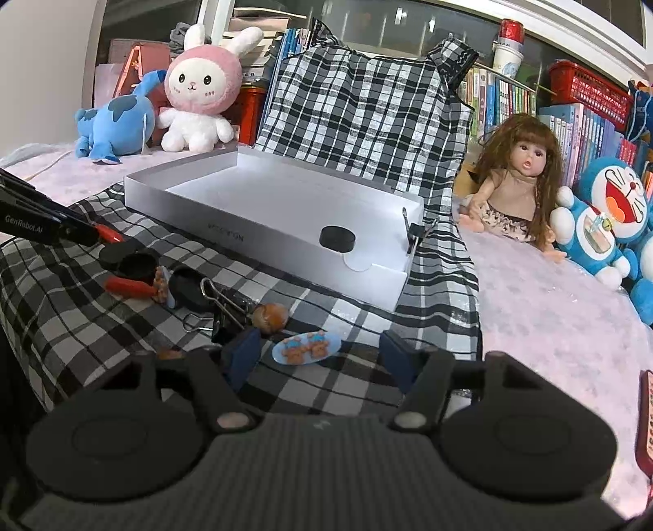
The blue oval badge stays where it is. Does the white shallow box @ (x=261, y=235) need to move up or down in the image to get there?
Answer:
down
to bring the blue oval badge to the white shallow box @ (x=261, y=235), closer to camera or farther from camera?
Answer:
farther
For reaching the brown nut, does the white shallow box @ (x=261, y=235) go up or down in the picture?
Answer:
down
